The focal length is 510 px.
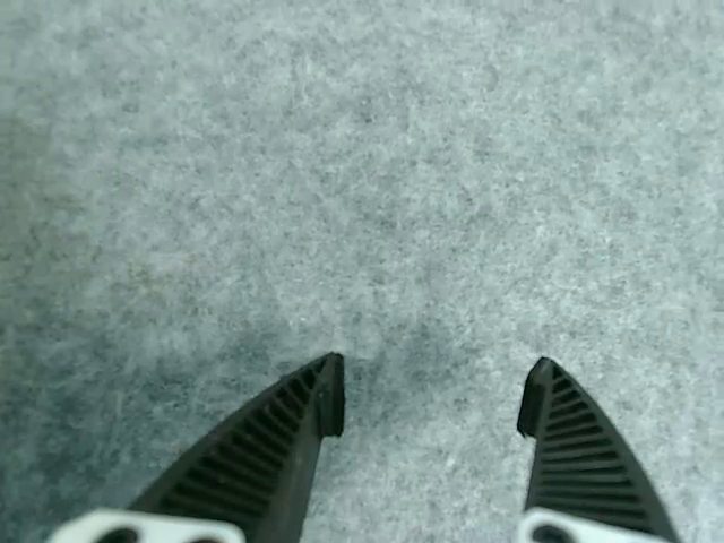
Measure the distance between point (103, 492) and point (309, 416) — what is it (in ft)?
0.19

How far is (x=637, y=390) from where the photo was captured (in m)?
0.15

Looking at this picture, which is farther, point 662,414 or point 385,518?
point 662,414

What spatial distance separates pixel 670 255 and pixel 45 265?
18.4 cm

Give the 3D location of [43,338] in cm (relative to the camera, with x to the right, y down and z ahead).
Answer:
(-8.1, 1.6, 12.6)

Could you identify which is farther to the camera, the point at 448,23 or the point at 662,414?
the point at 448,23

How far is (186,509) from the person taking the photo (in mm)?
77

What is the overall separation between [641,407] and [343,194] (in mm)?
110

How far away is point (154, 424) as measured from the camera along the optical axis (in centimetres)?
12.6

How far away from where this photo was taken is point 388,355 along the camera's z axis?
0.14 m

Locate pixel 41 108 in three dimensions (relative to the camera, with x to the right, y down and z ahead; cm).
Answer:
(-9.1, -4.5, 13.9)

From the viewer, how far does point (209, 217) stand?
0.14 metres

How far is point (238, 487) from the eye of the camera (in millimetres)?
82

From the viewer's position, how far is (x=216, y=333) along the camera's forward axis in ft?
0.44

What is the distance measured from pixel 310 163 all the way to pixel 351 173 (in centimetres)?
1.2

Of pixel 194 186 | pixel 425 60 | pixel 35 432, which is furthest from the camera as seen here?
pixel 425 60

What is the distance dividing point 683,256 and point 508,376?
76mm

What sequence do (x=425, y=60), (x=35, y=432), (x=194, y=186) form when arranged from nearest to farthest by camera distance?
1. (x=35, y=432)
2. (x=194, y=186)
3. (x=425, y=60)

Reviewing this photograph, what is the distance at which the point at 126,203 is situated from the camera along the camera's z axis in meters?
0.14

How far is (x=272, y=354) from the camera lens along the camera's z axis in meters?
0.14

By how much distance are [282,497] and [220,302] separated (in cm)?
6.6

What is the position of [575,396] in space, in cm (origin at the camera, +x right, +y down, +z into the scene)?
(4.2, 2.6, 10.8)
